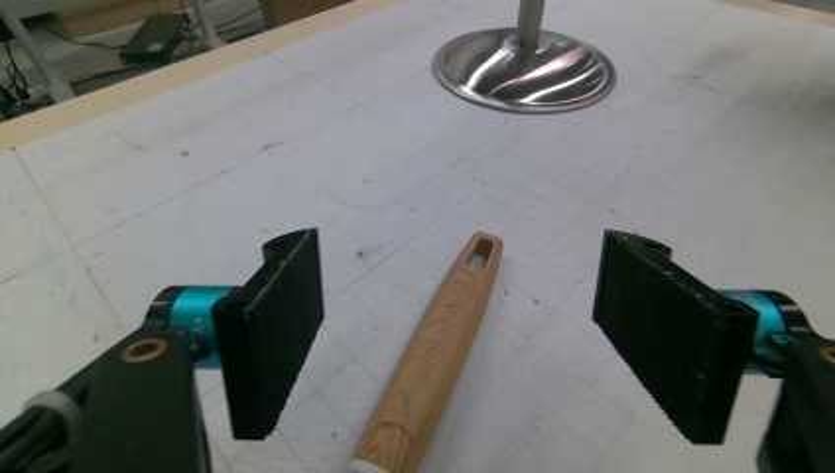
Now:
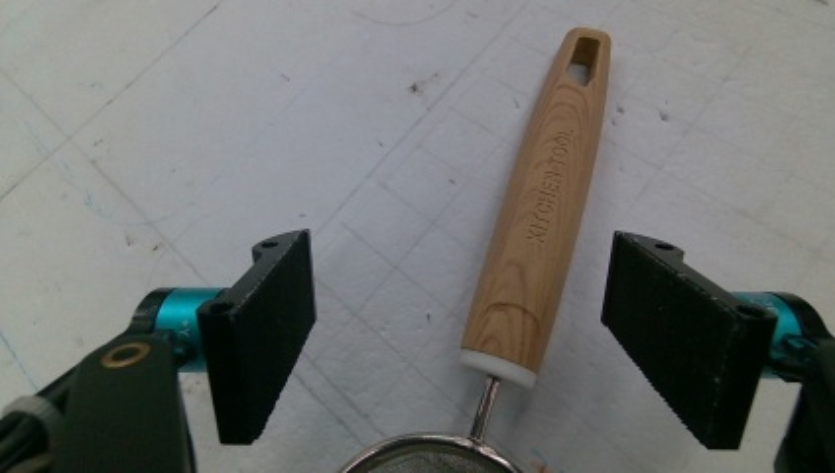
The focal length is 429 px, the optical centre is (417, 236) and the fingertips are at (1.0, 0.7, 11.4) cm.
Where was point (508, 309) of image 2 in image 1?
[391, 427]
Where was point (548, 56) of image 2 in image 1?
[460, 247]
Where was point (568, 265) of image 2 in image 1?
[446, 402]
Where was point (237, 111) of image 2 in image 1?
[220, 248]
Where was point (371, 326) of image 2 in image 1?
[285, 437]
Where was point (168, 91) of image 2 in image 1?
[169, 225]
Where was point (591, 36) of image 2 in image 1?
[488, 239]
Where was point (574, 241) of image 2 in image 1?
[453, 384]
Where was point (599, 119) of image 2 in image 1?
[486, 296]
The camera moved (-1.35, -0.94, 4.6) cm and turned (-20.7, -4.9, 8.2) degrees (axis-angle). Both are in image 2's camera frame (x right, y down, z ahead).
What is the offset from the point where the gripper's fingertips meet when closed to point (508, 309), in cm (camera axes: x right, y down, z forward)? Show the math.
Match in image 1: (391, 427)
Lens distortion: small
With the camera's turn undone = (391, 427) rotated by (20.7, 4.9, -8.2) degrees = (443, 260)
Shift in x = 443 - 508 = -65 px
Pixels from centre = 443 - 417 = 26 px
Depth = (focal length · move right - pixels from centre · move ahead) / shift = (429 · (-1.35) - 26 · 4.6) / (-65) = (-579.15 - 119.6) / (-65) = -698.75 / (-65) = 10.8 cm
Right of the camera = (x - centre x) · depth / focal length = (508 - 417) · 10.8 / 429 = 2.3 cm
Down from the camera = (y - centre y) · depth / focal length = (309 - 236) · 10.8 / 429 = 1.8 cm
From the fingertips = (right, down, depth) - fingertips = (2.3, 1.8, 10.8) - (1.0, 0.7, 11.4) = (1.3, 1.1, -0.6) cm
Between the fingers? yes
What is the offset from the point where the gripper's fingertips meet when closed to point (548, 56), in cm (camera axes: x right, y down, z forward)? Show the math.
Match in image 1: (460, 247)
Lens distortion: small
With the camera's turn undone = (460, 247) rotated by (20.7, 4.9, -8.2) degrees = (491, 76)
Shift in x = 491 - 548 = -57 px
Pixels from centre = 491 - 417 = 74 px
Depth = (focal length · move right - pixels from centre · move ahead) / shift = (429 · (-1.35) - 74 · 4.6) / (-57) = (-579.15 - 340.4) / (-57) = -919.55 / (-57) = 16.1 cm
Right of the camera = (x - centre x) · depth / focal length = (548 - 417) · 16.1 / 429 = 4.9 cm
Down from the camera = (y - centre y) · depth / focal length = (56 - 236) · 16.1 / 429 = -6.8 cm
From the fingertips = (right, down, depth) - fingertips = (4.9, -6.8, 16.1) - (1.0, 0.7, 11.4) = (3.9, -7.5, 4.7) cm
Between the fingers? no
